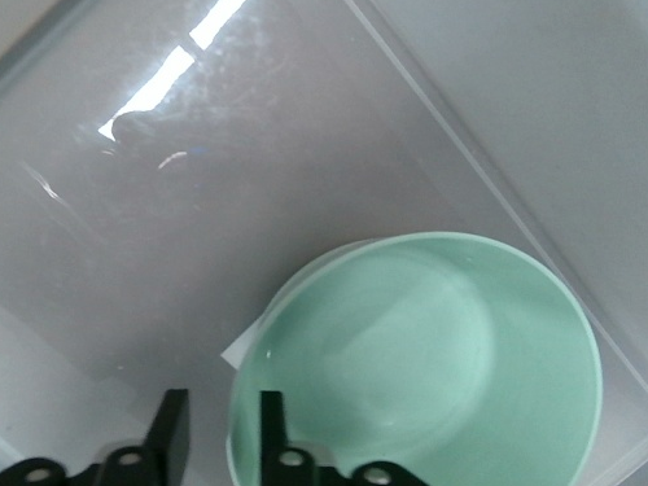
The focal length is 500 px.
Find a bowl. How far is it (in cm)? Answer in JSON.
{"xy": [445, 367], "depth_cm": 20.3}
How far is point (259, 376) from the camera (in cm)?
19.1
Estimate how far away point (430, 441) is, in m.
0.208
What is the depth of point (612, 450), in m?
0.219
